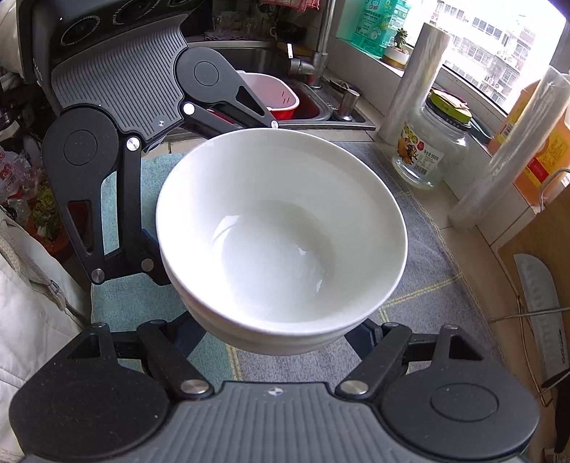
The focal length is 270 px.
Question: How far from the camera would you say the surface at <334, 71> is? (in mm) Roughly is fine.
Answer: 681 mm

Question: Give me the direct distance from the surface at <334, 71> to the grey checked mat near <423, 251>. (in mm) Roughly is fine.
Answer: 613 mm

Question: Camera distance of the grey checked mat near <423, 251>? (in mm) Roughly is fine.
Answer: 317 mm

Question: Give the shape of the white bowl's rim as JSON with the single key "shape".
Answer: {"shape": "round"}

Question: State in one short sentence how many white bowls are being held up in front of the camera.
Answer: There is one white bowl being held up.

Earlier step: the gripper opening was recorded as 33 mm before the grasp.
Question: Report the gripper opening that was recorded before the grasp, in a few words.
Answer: 33 mm

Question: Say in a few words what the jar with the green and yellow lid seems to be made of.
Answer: Clear glass or plastic

